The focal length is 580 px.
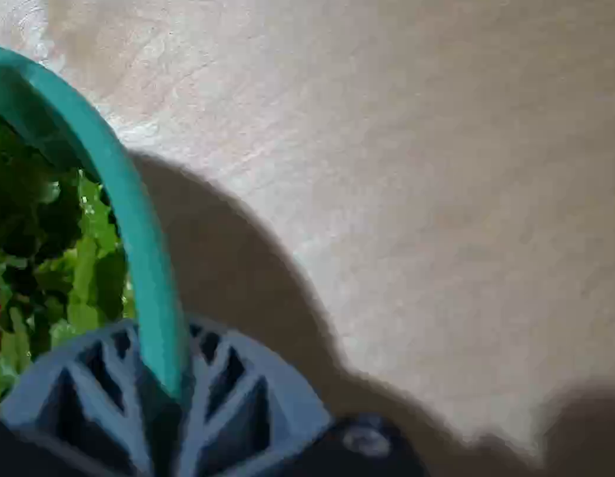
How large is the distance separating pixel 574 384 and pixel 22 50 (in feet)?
0.874

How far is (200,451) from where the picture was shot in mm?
79

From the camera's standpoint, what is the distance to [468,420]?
0.504ft

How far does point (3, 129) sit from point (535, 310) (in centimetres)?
14.7

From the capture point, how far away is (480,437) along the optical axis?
151 mm

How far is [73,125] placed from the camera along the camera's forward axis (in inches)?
4.46

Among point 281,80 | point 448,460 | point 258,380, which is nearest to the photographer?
point 258,380

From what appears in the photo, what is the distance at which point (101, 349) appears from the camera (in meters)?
0.094

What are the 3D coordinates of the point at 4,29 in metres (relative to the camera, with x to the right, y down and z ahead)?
(-0.159, -0.111, 0.271)

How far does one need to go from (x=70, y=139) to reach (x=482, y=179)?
122 millimetres

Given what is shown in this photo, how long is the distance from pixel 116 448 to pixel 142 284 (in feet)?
0.092

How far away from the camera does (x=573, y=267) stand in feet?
0.545

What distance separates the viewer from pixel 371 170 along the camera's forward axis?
0.626 feet

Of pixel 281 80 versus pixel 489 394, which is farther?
pixel 281 80

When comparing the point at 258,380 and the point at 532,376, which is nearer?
the point at 258,380

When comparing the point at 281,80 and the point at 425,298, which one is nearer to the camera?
the point at 425,298

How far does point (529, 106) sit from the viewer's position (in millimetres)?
191

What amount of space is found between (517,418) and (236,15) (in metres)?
0.181

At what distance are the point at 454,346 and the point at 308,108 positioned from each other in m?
0.094

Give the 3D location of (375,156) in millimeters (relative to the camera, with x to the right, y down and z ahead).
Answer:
(23, -26, 193)

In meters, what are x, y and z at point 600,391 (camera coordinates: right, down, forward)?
(0.072, 0.038, 0.151)

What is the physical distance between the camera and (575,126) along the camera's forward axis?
0.606 feet

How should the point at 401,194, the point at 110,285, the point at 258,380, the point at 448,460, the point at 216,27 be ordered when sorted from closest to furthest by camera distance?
the point at 258,380 → the point at 110,285 → the point at 448,460 → the point at 401,194 → the point at 216,27
